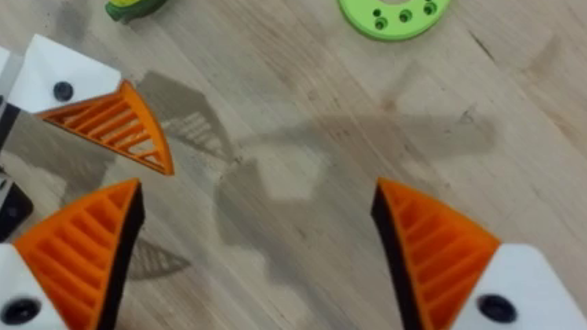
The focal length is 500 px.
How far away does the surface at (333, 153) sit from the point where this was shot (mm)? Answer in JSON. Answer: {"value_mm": 430}
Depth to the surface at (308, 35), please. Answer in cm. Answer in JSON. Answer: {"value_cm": 42.2}
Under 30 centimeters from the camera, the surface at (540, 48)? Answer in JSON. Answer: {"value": false}
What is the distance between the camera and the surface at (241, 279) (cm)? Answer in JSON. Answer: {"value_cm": 44.2}
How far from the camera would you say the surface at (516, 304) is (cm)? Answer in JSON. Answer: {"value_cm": 10.7}
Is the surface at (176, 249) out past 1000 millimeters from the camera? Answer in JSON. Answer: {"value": false}
